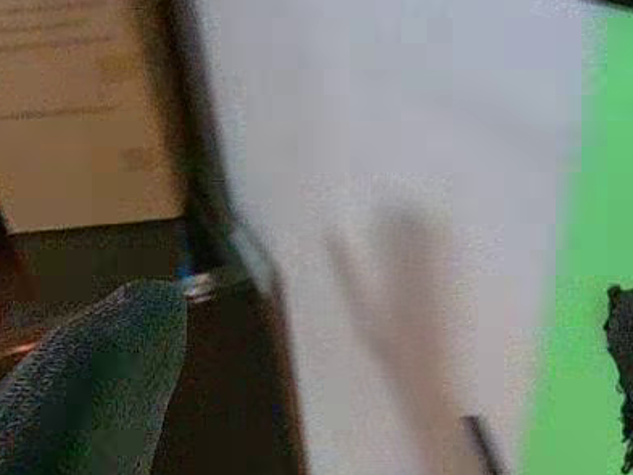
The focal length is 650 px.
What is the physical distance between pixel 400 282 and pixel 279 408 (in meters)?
0.362

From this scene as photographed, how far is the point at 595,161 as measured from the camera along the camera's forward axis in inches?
6.64

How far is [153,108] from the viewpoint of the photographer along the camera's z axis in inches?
22.52

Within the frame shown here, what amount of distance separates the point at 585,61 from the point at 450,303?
0.447 ft

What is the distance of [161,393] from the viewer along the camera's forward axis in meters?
0.088

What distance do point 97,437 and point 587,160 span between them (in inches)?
5.78

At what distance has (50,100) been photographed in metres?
0.563

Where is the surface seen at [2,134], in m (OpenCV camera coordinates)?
(-0.271, -0.089, 0.581)

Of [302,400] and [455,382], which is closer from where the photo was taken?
[455,382]

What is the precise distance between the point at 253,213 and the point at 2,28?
0.812ft

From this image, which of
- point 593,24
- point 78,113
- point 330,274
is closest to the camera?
point 593,24

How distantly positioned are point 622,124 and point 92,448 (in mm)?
140

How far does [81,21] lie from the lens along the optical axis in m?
0.529

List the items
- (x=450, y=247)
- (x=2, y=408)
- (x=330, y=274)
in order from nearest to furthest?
1. (x=2, y=408)
2. (x=450, y=247)
3. (x=330, y=274)

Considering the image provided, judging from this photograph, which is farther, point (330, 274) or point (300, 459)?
point (300, 459)

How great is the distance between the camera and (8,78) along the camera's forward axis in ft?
1.812

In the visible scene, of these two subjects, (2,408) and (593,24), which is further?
(593,24)

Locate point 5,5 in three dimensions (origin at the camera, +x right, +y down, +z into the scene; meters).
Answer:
(-0.241, -0.180, 0.521)

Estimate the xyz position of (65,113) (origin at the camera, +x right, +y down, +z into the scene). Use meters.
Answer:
(-0.214, -0.106, 0.570)

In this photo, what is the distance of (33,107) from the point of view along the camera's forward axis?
1.857 feet

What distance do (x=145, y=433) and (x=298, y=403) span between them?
0.592 meters

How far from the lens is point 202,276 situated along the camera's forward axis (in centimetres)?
55.6

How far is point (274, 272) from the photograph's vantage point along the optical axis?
1.897ft
